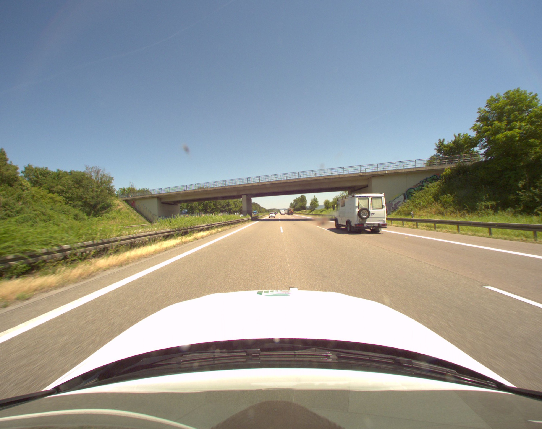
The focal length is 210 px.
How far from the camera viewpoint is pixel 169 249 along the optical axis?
954cm

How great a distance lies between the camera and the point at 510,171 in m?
19.8

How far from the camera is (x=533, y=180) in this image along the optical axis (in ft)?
62.1

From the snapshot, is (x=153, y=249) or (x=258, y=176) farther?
(x=258, y=176)

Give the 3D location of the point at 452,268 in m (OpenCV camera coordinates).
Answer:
(4.63, 1.35, 5.39)

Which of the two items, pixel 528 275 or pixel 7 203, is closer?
pixel 528 275

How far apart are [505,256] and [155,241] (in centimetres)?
1370

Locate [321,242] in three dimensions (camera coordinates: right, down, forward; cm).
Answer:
(247, 135, 1028)

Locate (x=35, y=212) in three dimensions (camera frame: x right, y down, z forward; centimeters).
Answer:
(-2901, -24, 2584)

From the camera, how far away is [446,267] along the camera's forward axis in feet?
17.9

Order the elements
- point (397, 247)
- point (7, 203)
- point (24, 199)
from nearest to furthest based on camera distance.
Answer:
point (397, 247), point (7, 203), point (24, 199)

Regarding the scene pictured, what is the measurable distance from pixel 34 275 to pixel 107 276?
60.5 inches

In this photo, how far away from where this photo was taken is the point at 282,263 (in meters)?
6.24

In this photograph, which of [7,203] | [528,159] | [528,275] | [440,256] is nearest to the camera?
[528,275]

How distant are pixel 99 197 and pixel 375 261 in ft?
174

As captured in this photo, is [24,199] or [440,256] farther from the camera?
[24,199]

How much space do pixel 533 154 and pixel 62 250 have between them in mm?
38884

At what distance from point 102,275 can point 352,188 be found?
132 ft

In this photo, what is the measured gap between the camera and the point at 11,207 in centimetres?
2379

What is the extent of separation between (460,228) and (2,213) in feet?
144

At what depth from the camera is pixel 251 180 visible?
3816cm

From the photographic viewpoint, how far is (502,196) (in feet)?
65.8

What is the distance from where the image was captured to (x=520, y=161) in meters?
23.6
